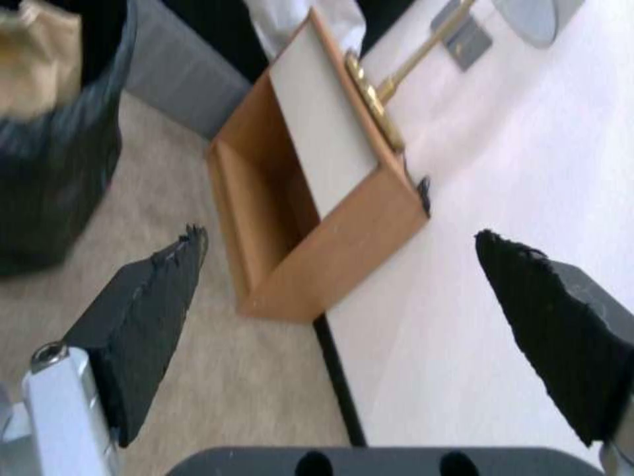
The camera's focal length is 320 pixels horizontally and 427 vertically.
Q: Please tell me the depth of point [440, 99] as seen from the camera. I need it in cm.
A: about 90.5cm
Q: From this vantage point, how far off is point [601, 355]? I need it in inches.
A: about 2.9in
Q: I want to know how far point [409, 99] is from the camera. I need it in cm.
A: about 96.2cm
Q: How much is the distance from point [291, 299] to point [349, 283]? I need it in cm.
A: about 18.2cm
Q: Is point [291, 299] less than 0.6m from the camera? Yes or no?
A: no
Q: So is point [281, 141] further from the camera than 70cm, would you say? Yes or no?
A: yes
